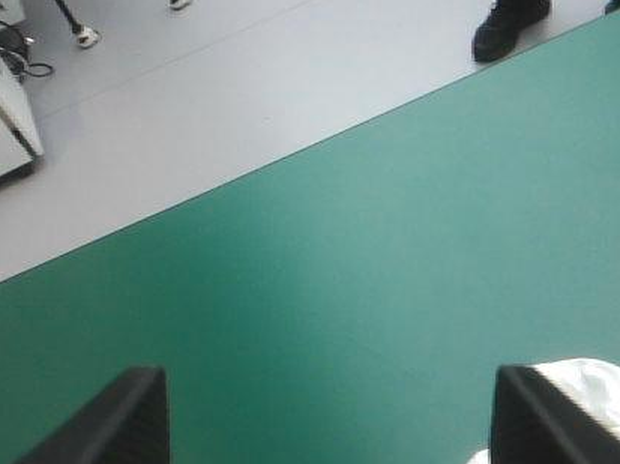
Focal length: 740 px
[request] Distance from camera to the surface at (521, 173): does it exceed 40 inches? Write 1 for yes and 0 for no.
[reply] 0
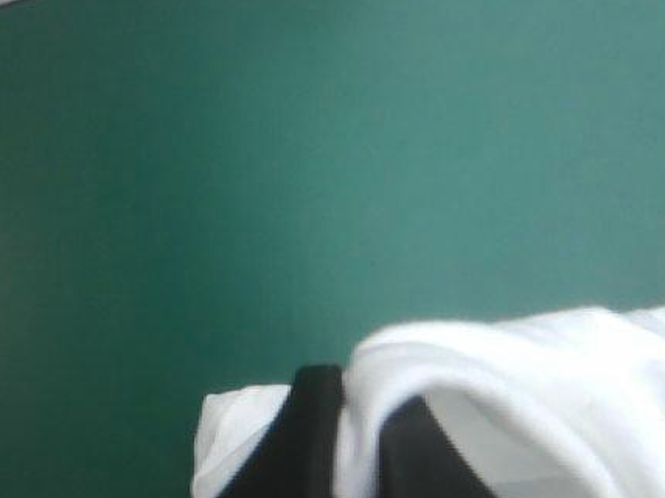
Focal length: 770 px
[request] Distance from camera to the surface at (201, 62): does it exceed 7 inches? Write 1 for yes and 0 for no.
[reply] 1
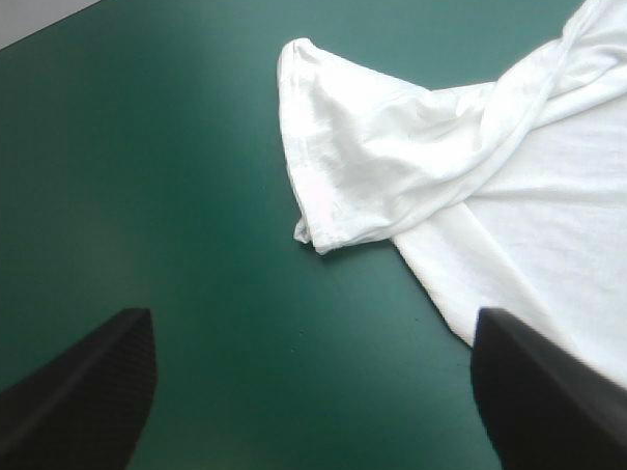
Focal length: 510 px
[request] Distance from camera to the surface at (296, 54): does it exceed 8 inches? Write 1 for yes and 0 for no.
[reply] 1
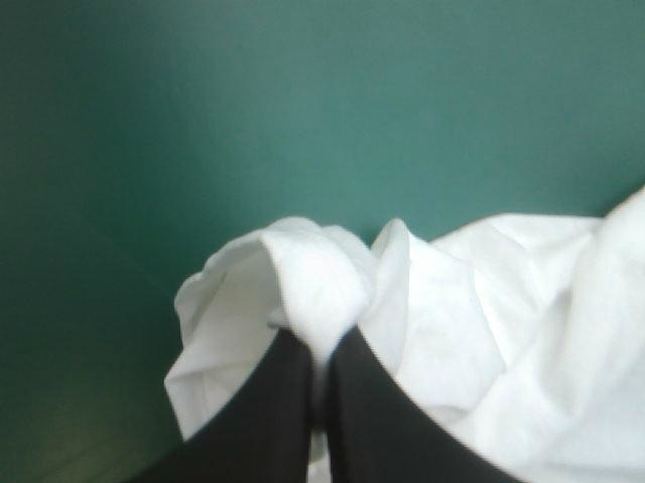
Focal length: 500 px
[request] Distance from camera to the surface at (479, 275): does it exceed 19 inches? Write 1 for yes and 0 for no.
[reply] 0
